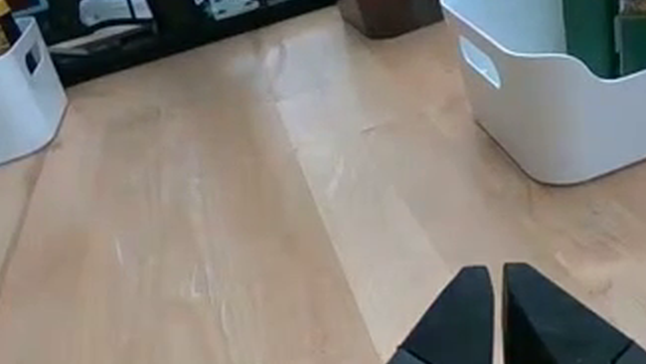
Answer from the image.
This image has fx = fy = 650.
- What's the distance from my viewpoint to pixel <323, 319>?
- Somewhere near 30.7 centimeters.
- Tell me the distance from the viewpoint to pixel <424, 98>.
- Depth: 46.9 centimeters.
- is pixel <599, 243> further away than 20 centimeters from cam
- Yes
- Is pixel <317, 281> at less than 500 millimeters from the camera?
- Yes
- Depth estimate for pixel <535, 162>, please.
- Somewhere near 33.6 centimeters.
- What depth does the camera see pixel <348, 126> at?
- 46.4 centimeters, roughly.
